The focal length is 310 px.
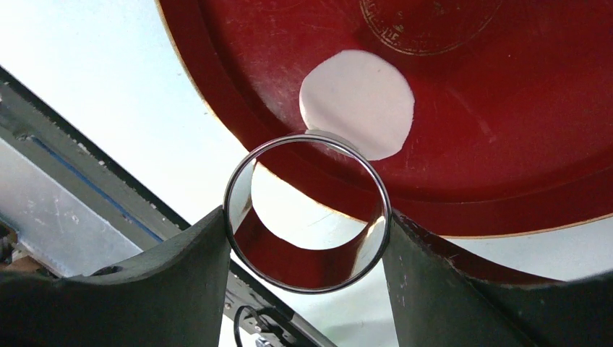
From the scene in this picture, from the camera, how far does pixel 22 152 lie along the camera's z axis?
0.414 m

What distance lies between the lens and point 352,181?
9.54 inches

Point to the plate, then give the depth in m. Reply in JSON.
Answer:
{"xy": [506, 144], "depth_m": 0.183}

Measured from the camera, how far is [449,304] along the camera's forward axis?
71mm

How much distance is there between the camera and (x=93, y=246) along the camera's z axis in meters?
0.528

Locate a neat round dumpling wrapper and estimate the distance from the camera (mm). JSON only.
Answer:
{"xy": [358, 101], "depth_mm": 159}

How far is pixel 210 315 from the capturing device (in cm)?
10.1

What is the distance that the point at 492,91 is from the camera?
0.169 m

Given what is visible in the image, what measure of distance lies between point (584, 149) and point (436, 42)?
100 millimetres

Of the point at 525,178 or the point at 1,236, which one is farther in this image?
the point at 1,236

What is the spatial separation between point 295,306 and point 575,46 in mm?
376

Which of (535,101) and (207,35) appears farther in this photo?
(207,35)

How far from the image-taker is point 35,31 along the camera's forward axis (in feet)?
0.905

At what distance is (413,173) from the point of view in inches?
8.56

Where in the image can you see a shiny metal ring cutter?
(366, 249)

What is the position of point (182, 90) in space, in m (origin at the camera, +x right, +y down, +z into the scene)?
(-0.105, -0.070, 0.256)

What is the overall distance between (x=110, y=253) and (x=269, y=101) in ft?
1.514

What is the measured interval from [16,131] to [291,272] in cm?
44.7

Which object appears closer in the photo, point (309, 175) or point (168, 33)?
point (168, 33)

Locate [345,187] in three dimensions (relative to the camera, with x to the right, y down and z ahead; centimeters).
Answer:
(2.9, 1.0, 24.2)
